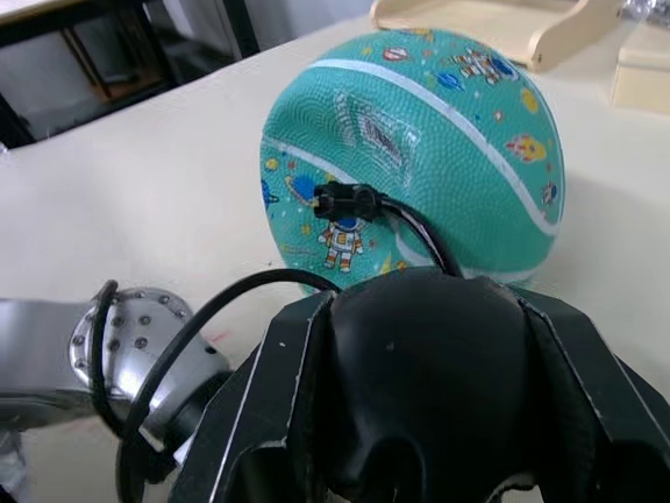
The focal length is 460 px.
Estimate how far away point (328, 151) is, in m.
0.25
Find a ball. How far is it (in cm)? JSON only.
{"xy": [422, 115], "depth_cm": 20.5}
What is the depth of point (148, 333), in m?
0.22
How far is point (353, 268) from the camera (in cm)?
25.7
